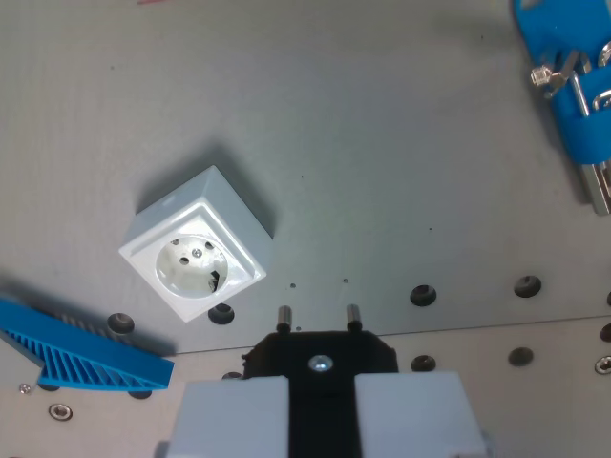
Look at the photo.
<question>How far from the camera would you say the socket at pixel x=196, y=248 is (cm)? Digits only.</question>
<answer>33.9</answer>
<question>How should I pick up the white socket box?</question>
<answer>Grip it gently by two opposite outer sides, keeping the fingers out of the socket opening.</answer>
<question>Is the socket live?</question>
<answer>I can't tell from a photo.</answer>
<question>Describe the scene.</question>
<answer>A grey work surface is seen from above, with a white power socket box left of centre. A blue ribbed object lies at the lower left, and a blue holder with metal tools is at the upper right. The gripper reaches in from the bottom, near a row of dark round holes.</answer>
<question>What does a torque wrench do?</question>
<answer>It tightens a bolt or nut to a chosen torque, helping to avoid over-tightening.</answer>
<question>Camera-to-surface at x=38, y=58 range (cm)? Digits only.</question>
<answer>32.0</answer>
